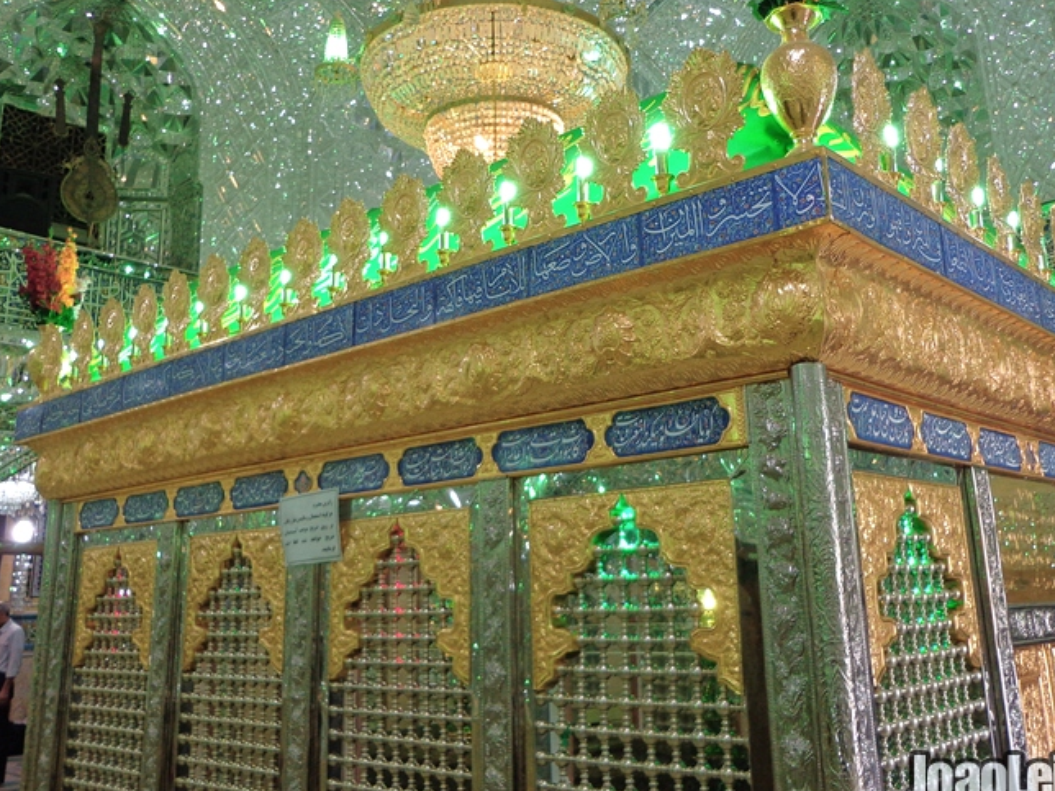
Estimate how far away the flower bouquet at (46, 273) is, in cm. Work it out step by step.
Opposite edges: (69, 235), (69, 324)
Physical span ≈ 32.9 cm
Span in pixels = 324 - 235 = 89 px
Focal length ≈ 1000 px
Distance = focal length · physical span / span in pixels = 1000 · 32.9 / 89 = 369.7 cm
